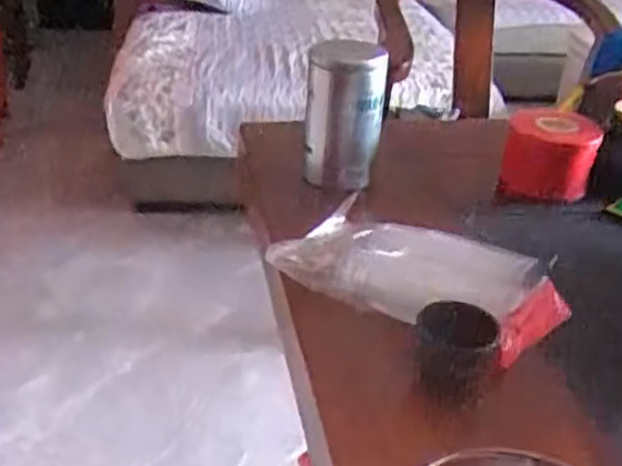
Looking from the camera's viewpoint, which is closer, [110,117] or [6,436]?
[6,436]

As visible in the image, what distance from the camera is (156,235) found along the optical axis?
2.210 m

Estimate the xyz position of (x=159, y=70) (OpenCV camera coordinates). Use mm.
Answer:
(-438, -471, 2256)

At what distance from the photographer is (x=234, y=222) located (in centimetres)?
210.4

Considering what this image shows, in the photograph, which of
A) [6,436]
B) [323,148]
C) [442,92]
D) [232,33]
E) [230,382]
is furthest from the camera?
[232,33]

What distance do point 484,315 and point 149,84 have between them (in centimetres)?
182.6

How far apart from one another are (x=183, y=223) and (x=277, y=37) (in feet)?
2.524

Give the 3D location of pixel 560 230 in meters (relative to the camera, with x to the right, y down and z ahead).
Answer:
(0.302, -0.003, 0.933)

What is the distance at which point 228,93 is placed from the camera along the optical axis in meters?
2.110

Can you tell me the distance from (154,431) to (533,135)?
991 mm

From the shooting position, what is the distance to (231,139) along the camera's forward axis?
2149mm

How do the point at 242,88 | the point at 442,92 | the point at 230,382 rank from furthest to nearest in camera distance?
the point at 442,92
the point at 242,88
the point at 230,382

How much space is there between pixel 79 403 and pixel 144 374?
155 mm

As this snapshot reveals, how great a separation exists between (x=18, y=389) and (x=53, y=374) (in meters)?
0.083

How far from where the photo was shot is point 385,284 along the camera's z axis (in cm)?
65.4

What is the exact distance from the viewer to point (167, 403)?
5.410ft

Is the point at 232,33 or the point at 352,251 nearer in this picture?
the point at 352,251

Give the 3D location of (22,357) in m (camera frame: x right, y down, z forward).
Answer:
(-0.670, 0.291, 1.830)

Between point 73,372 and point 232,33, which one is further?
point 232,33

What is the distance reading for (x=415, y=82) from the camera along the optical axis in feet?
7.999

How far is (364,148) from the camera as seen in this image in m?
0.884

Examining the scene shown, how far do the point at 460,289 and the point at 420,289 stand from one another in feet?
0.108

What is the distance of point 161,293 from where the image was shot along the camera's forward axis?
2.024 m
